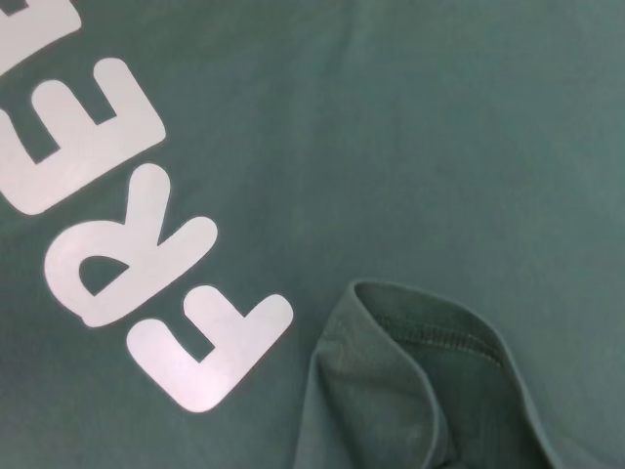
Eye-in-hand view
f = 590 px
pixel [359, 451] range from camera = 20 centimeters
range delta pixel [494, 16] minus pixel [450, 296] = 4 centimeters
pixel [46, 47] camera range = 19 centimeters
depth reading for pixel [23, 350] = 18 centimeters
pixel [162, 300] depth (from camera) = 19 centimeters
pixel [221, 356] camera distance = 19 centimeters
